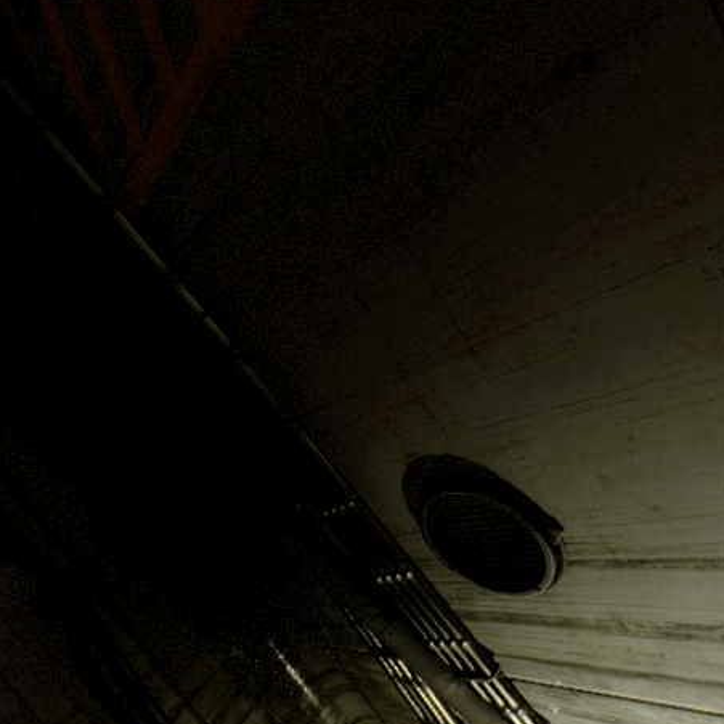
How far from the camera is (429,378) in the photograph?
8.45 ft

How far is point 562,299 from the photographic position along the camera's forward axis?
202 centimetres

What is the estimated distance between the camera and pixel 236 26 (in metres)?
2.25

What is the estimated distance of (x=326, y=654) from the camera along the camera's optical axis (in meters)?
5.00

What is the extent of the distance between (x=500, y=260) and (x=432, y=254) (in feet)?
0.97

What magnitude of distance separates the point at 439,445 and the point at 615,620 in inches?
50.2

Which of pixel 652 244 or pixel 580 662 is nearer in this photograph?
pixel 652 244

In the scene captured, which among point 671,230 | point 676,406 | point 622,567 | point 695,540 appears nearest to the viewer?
point 671,230

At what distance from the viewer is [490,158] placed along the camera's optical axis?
193 centimetres

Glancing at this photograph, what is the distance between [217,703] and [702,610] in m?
4.16

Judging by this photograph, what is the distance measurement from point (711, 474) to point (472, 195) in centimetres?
142

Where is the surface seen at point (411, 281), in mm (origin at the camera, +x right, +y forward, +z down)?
(222, 2366, -357)

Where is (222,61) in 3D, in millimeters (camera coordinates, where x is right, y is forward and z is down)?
(-636, 2379, -1349)

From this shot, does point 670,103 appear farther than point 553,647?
No

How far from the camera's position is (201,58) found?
2.44 m

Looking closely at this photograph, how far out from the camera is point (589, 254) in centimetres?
189

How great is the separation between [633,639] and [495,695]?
1.22 meters

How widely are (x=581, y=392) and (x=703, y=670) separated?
1596 millimetres

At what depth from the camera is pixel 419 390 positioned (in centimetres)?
265

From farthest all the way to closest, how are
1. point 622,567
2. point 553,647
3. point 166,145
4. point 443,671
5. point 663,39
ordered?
point 443,671 > point 553,647 > point 166,145 > point 622,567 > point 663,39

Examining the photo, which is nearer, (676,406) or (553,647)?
(676,406)

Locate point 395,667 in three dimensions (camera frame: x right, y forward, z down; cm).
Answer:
(27, 410, 252)

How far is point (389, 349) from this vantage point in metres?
2.63
